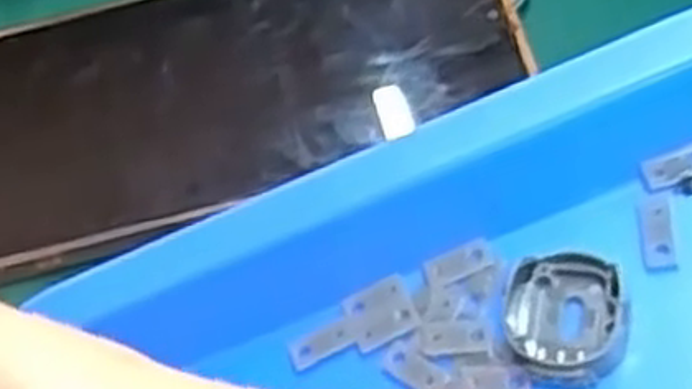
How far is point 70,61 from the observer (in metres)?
0.34

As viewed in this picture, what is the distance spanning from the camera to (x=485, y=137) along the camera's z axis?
10.28 inches

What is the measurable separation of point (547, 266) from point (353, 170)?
48 mm

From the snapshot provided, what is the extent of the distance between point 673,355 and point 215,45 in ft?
0.51

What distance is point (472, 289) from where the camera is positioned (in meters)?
0.27

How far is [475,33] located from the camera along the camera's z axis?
13.01 inches

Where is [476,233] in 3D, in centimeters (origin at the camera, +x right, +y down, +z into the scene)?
(3.0, 0.9, 27.5)

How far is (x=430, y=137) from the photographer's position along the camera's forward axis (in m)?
0.26

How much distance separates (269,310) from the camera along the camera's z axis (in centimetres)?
27.9

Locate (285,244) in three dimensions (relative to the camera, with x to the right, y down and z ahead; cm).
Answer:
(-1.4, 1.1, 26.9)

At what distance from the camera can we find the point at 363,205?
26.6 centimetres

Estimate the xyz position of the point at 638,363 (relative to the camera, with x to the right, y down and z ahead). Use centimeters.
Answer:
(6.2, 3.6, 25.6)

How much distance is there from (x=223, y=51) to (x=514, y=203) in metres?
0.11

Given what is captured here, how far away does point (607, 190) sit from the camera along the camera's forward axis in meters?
0.27

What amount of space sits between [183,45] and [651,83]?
141 millimetres

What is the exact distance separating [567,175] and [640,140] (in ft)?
0.06

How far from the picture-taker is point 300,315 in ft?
0.92

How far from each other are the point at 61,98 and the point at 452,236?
12.5cm
